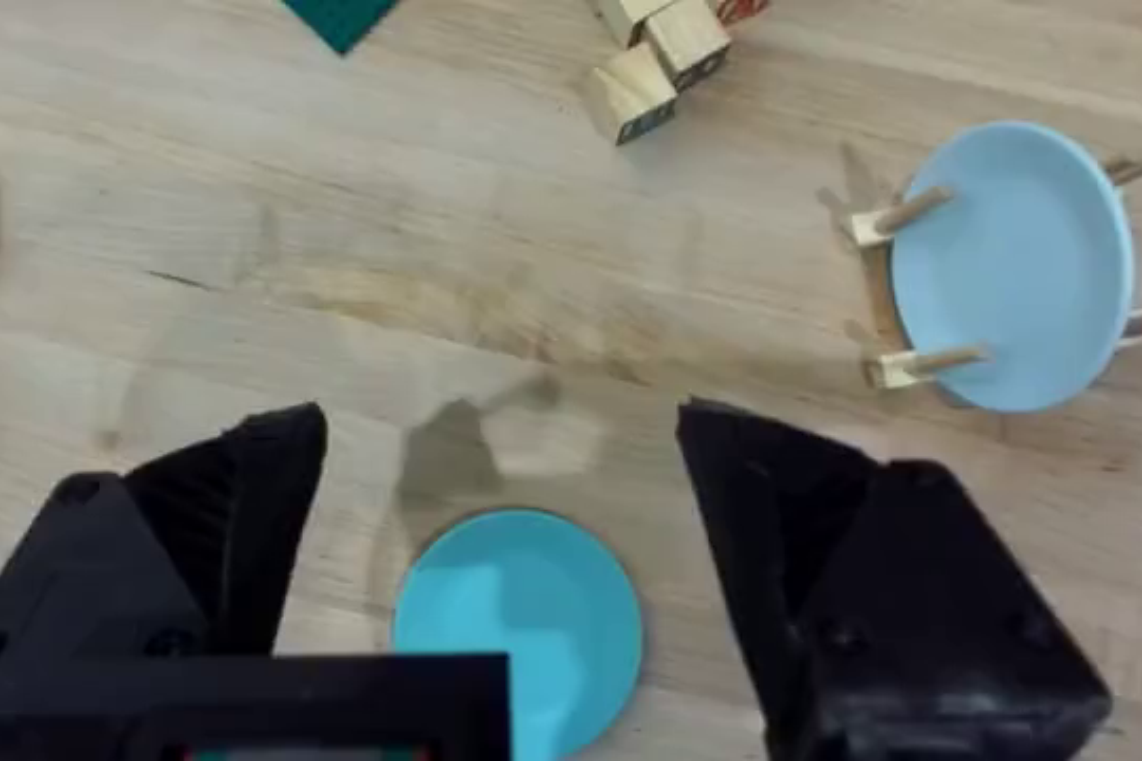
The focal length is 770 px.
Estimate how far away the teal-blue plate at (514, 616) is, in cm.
35.1
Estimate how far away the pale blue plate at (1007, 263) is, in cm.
29.4
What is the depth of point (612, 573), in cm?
35.9
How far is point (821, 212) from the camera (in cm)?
37.7
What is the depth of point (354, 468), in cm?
37.3
